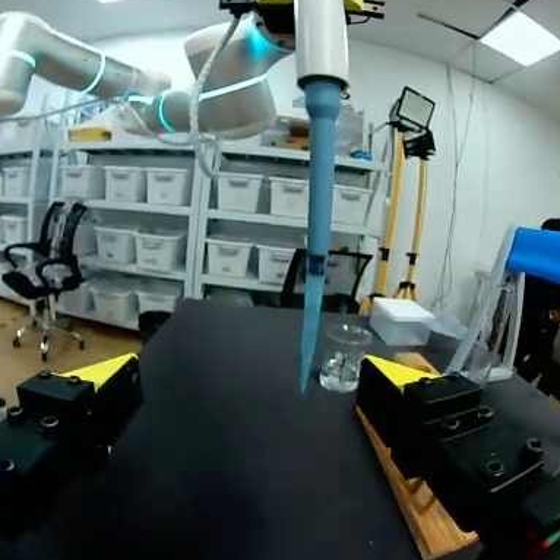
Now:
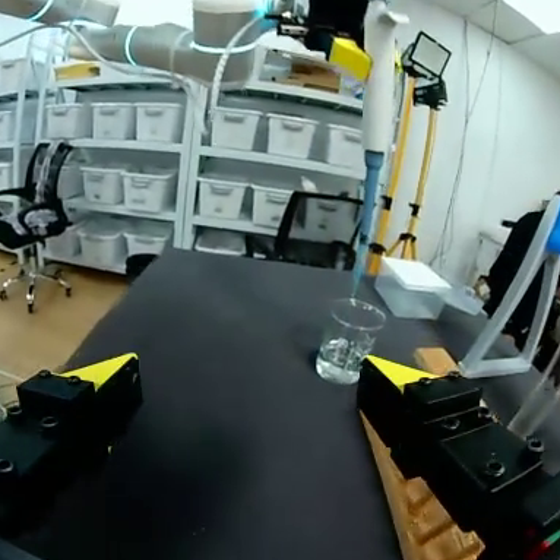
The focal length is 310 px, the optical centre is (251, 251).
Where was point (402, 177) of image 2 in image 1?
[398, 228]
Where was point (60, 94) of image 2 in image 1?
[73, 155]
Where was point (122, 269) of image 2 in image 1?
[134, 325]
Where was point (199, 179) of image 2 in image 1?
[207, 240]
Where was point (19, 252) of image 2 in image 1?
[32, 304]
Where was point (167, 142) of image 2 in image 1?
[176, 205]
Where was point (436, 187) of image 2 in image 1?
[431, 235]
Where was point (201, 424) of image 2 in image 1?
[231, 419]
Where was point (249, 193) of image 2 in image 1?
[254, 253]
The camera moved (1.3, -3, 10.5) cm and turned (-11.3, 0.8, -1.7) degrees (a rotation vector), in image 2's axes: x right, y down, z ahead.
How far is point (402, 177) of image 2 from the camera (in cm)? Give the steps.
Same point in image 1: (398, 228)
Lens distortion: too large to triangulate
Depth by eye ≈ 212.3 cm
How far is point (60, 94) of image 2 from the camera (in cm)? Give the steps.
Same point in image 1: (73, 155)
Lens distortion: too large to triangulate
Depth by eye ≈ 191.8 cm
